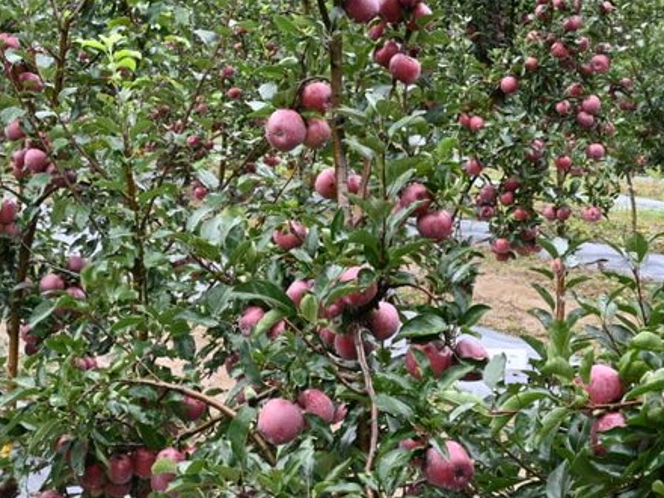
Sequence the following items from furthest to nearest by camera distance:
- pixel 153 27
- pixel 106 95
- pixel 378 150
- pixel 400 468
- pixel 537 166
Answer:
pixel 537 166 → pixel 153 27 → pixel 106 95 → pixel 378 150 → pixel 400 468

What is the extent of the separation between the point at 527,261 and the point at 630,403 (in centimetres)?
720

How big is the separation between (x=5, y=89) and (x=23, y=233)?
472 mm

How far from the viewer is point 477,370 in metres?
1.76

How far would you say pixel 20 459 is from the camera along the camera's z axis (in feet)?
6.57

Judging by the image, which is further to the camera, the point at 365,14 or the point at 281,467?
the point at 365,14

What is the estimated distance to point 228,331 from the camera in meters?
1.95

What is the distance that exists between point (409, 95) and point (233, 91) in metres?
1.27

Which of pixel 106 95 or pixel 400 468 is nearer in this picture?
pixel 400 468

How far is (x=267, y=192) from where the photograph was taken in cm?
254

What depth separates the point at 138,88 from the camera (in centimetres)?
247

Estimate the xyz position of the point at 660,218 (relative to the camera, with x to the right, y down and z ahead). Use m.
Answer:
(3.37, -0.31, 10.56)

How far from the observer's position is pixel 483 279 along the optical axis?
24.7ft

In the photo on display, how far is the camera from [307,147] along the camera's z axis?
2168 millimetres

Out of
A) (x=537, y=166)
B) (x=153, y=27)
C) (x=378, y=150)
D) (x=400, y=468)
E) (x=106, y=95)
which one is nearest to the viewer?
(x=400, y=468)

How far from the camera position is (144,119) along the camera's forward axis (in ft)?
7.97

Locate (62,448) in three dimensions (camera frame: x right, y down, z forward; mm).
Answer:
(-538, 400, 2021)

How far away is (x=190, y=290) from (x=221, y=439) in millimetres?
579

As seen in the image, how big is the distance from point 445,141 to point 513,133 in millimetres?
4261

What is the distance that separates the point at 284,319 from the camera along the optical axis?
1.73 m

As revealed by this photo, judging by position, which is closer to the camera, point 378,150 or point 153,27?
point 378,150

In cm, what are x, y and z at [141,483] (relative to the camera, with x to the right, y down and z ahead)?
(-42, 51, 221)

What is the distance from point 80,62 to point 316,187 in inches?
55.7
